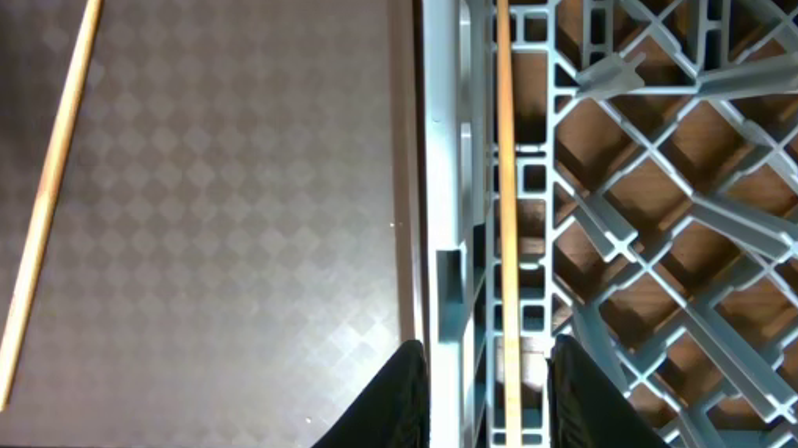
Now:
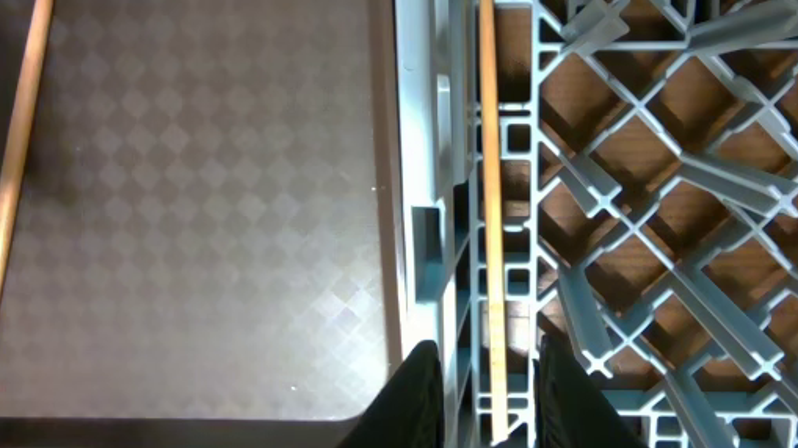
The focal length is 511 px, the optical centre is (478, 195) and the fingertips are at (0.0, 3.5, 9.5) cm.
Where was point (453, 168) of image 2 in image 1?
[473, 209]
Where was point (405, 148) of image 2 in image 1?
[431, 194]
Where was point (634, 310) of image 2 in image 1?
[647, 347]
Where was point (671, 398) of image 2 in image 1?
[685, 436]
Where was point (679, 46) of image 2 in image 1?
[690, 91]
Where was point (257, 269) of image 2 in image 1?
[276, 302]
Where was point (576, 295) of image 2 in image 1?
[590, 332]
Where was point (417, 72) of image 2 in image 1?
[444, 124]
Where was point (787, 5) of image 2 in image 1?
[796, 62]
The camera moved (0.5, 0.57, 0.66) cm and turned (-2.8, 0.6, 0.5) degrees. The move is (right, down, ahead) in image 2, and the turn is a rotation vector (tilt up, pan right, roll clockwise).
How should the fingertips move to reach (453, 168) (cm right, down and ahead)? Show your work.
Match in image 1: (473, 209)
Lens distortion: small
Corrected for the turn = (473, 209) rotated by (2.8, -0.6, -0.5) degrees = (468, 184)
Disparity in y = 184 - 168 = 16 px
Pixels from centre = 184 - 195 = -11 px
Depth = (focal length · move down - pixels from centre · move ahead) / disparity = (511 · 0.57 - (-11) · 0.66) / 16 = (291.27 - (-7.26)) / 16 = 298.53 / 16 = 18.7 cm
Right of the camera = (x - centre x) · depth / focal length = (453 - 478) · 18.7 / 511 = -0.9 cm
Down from the camera = (y - centre y) · depth / focal length = (168 - 195) · 18.7 / 511 = -1.0 cm
From the fingertips = (right, down, depth) - fingertips = (-0.9, -1.0, 18.7) - (0.0, 3.5, 9.5) = (-0.9, -4.5, 9.2) cm
Between the fingers? no
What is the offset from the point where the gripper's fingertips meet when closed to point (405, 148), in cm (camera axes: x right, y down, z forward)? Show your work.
Match in image 1: (431, 194)
Lens distortion: small
Corrected for the turn = (431, 194) rotated by (2.8, -0.6, -0.5) degrees = (425, 169)
Disparity in y = 169 - 148 = 21 px
Pixels from centre = 169 - 195 = -26 px
Depth = (focal length · move down - pixels from centre · move ahead) / disparity = (511 · 0.57 - (-26) · 0.66) / 21 = (291.27 - (-17.16)) / 21 = 308.43 / 21 = 14.7 cm
Right of the camera = (x - centre x) · depth / focal length = (405 - 478) · 14.7 / 511 = -2.1 cm
Down from the camera = (y - centre y) · depth / focal length = (148 - 195) · 14.7 / 511 = -1.4 cm
From the fingertips = (right, down, depth) - fingertips = (-2.1, -1.4, 14.7) - (0.0, 3.5, 9.5) = (-2.1, -4.9, 5.2) cm
Between the fingers? no
